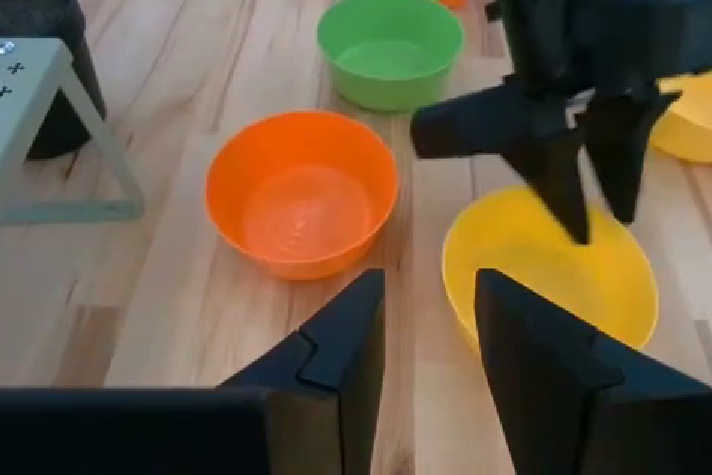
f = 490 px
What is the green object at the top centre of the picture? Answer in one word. Bowl
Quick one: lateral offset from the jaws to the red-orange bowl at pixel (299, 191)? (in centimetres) Left 7.7 centimetres.
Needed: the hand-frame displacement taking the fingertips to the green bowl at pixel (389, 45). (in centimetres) Left 1.1 centimetres; up 4.4 centimetres; forward 38.1 centimetres.
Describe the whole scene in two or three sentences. Several brightly coloured round bowls, in orange, green and yellow, sit on a light wooden surface. Dark gripper fingers reach in from the bottom, and another dark gripper hangs over a yellow bowl on the right. A pale green-grey frame and a dark object stand at the left edge.
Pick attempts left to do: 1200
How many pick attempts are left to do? 1200 pick attempts
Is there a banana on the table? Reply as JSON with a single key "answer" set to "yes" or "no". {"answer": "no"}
